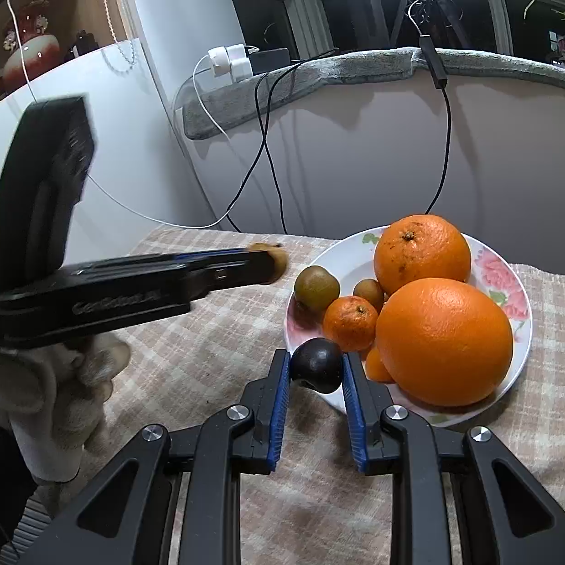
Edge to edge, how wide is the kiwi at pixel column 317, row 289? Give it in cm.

About 3.0 cm.

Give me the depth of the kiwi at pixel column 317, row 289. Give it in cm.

About 19.0 cm.

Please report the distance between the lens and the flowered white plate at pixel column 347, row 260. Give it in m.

About 0.238 m.

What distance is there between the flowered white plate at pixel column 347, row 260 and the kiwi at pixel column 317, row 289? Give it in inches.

About 2.4 in.

